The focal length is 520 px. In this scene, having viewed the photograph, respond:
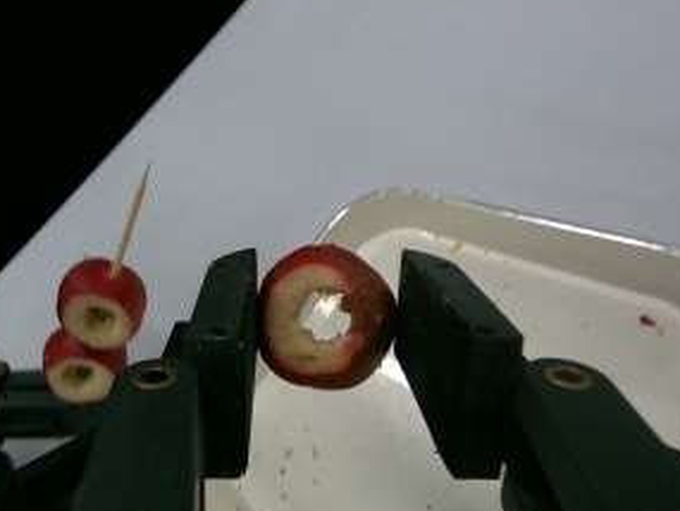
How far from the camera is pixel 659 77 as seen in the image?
0.218 m

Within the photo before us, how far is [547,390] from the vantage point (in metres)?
0.068

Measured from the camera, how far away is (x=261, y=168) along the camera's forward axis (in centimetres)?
32.8

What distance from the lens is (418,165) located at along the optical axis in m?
0.257

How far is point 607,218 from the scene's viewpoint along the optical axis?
0.193 meters

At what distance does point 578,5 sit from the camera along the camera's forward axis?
0.267 meters

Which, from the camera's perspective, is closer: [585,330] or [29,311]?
[585,330]

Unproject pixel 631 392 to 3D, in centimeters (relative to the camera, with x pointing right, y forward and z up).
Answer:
(8.1, 15.4, -3.9)

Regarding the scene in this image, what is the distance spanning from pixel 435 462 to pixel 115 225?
31.5 centimetres

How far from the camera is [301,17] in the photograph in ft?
1.443

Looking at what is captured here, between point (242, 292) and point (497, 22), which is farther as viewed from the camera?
point (497, 22)

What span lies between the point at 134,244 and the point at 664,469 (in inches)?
13.77

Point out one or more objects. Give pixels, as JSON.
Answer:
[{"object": "thin wooden skewer", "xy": [132, 220]}]

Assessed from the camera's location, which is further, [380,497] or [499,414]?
[380,497]

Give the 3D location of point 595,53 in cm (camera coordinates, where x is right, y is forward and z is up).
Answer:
(11.2, 24.3, 8.9)

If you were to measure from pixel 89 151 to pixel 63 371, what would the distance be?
528 mm

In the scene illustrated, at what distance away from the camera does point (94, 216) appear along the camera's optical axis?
0.424 metres

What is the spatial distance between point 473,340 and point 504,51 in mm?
243
